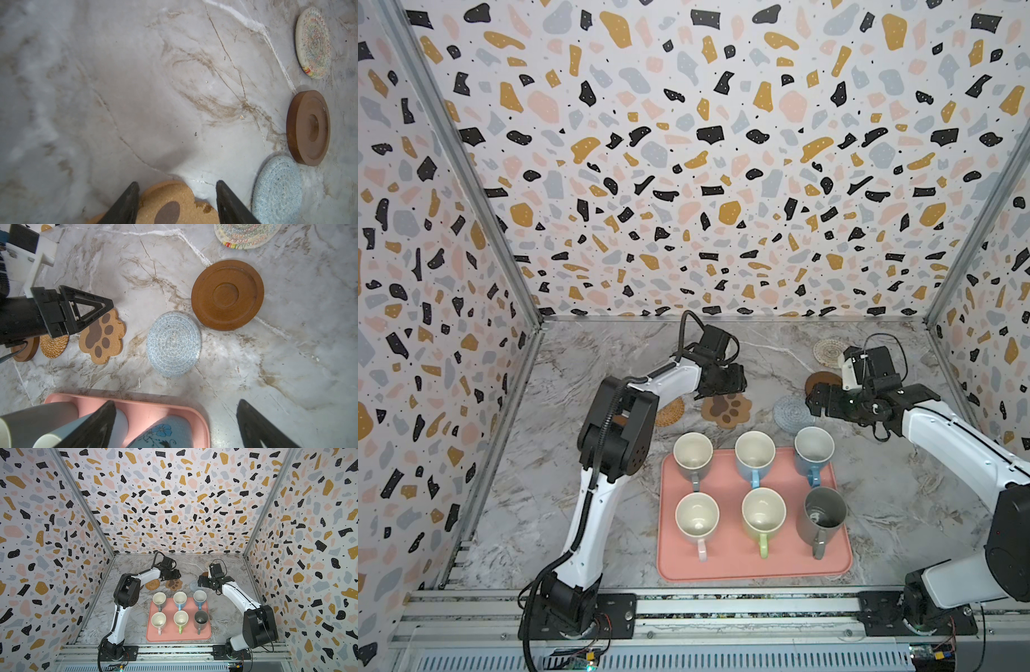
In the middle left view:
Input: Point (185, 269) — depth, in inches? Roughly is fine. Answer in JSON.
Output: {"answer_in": 9}
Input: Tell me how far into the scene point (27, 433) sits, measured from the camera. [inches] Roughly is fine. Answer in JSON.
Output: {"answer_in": 8}
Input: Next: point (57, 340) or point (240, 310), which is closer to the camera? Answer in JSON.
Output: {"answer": "point (240, 310)"}
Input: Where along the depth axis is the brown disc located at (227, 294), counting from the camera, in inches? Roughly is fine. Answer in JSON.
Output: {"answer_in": 8}
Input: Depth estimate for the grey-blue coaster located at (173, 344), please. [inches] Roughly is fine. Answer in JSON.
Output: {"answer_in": 9}
